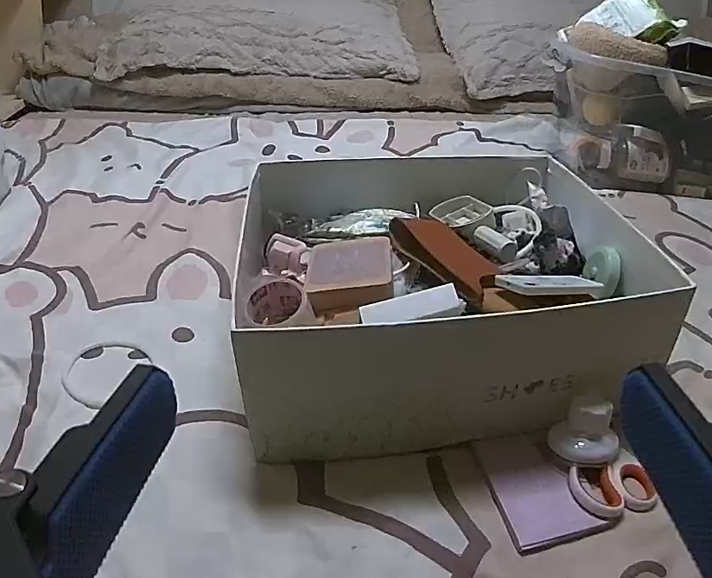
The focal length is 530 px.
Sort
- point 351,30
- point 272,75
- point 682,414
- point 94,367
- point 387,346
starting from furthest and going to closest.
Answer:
point 351,30 → point 272,75 → point 94,367 → point 387,346 → point 682,414

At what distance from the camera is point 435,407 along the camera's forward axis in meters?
0.330

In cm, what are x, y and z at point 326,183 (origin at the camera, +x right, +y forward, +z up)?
(-3.0, 51.3, 10.3)

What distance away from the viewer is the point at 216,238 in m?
0.593

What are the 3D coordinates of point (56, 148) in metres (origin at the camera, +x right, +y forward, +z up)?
(-0.499, 0.754, 0.214)

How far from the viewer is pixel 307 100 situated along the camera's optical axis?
987mm

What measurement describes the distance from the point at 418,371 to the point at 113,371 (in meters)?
0.249

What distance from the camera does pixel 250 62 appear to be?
963 mm

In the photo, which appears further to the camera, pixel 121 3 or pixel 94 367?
pixel 121 3

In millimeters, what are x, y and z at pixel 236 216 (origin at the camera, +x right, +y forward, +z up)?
(-147, 637, 87)

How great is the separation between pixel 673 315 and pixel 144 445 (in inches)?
13.47

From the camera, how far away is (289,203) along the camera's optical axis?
20.39 inches

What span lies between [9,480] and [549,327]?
0.291 meters

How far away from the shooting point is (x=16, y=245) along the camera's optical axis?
1.709 ft

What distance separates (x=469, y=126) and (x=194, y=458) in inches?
29.86

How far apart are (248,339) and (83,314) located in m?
0.258

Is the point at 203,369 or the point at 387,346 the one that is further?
the point at 203,369

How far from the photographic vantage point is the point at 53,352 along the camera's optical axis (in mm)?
400

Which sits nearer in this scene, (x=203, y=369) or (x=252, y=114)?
(x=203, y=369)

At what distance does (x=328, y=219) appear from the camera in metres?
0.482

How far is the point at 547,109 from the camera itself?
1038 mm

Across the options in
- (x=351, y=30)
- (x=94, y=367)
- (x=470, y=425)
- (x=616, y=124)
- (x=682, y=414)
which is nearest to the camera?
(x=682, y=414)

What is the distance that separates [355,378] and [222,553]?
0.134m
